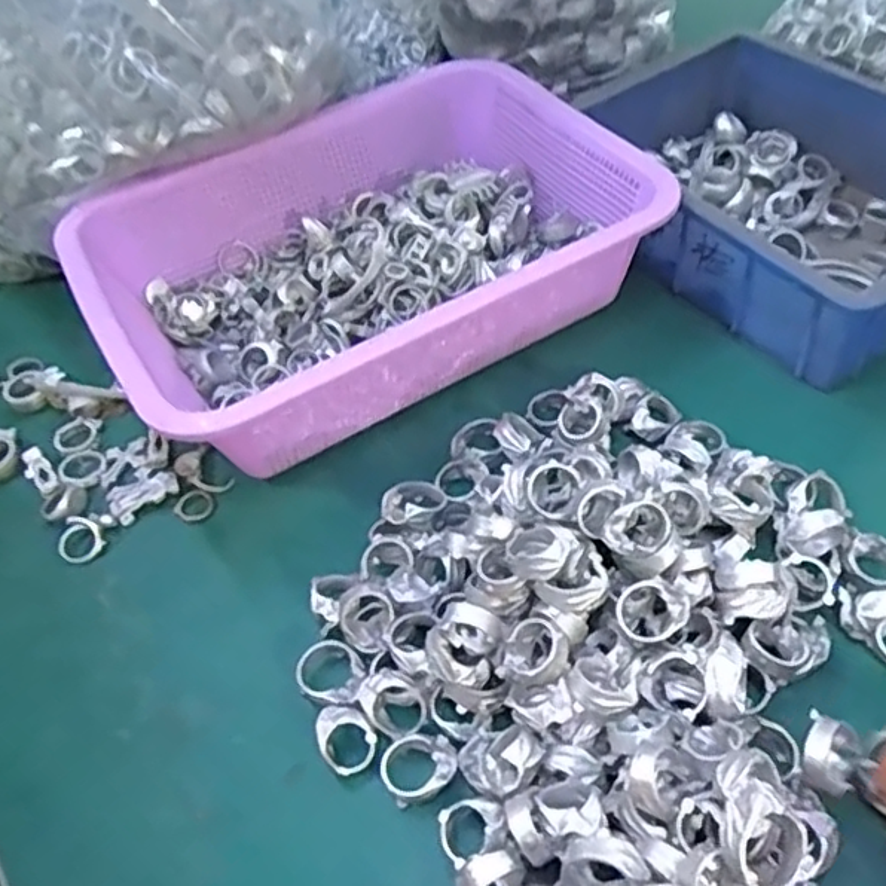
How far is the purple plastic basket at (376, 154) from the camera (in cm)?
48.2
